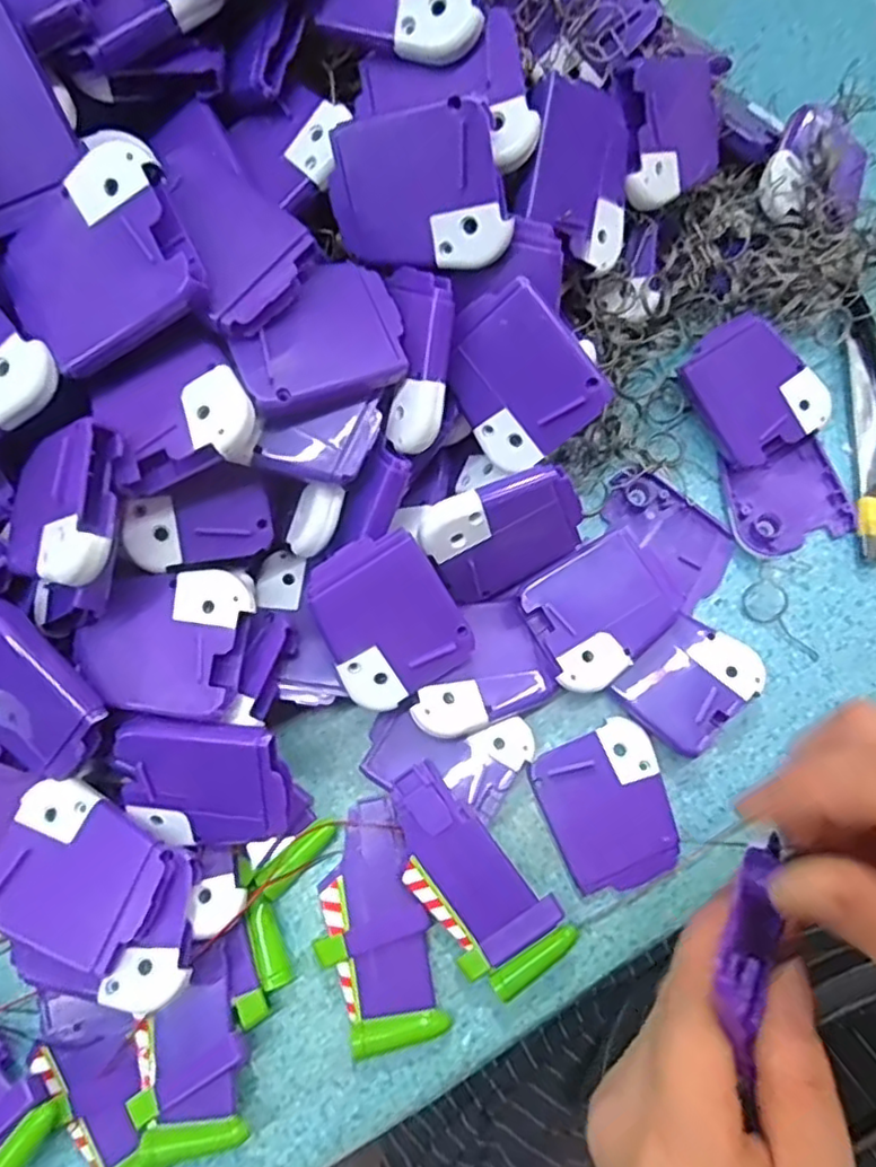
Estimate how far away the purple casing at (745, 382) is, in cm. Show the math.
Edges: (722, 324), (793, 444)
Actual span ~ 6.3 cm
Span in pixels = sqrt((793 - 722)**2 + (444 - 324)**2) = 139 px
Focal length ~ 710 px
Depth = focal length * actual span / span in pixels = 710 * 6.3 / 139 = 32.2 cm
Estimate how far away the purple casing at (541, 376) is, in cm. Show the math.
Edges: (468, 306), (565, 443)
Actual span ~ 6.3 cm
Span in pixels = sqrt((565 - 468)**2 + (443 - 306)**2) = 168 px
Depth = focal length * actual span / span in pixels = 710 * 6.3 / 168 = 26.6 cm
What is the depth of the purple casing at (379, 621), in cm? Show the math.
Edges: (340, 549), (423, 687)
Actual span ~ 6.2 cm
Span in pixels = sqrt((423 - 340)**2 + (687 - 549)**2) = 161 px
Depth = focal length * actual span / span in pixels = 710 * 6.2 / 161 = 27.3 cm
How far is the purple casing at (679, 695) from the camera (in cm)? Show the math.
Edges: (647, 729), (738, 639)
Actual span ~ 5.4 cm
Span in pixels = sqrt((738 - 647)**2 + (729 - 639)**2) = 128 px
Depth = focal length * actual span / span in pixels = 710 * 5.4 / 128 = 30.0 cm
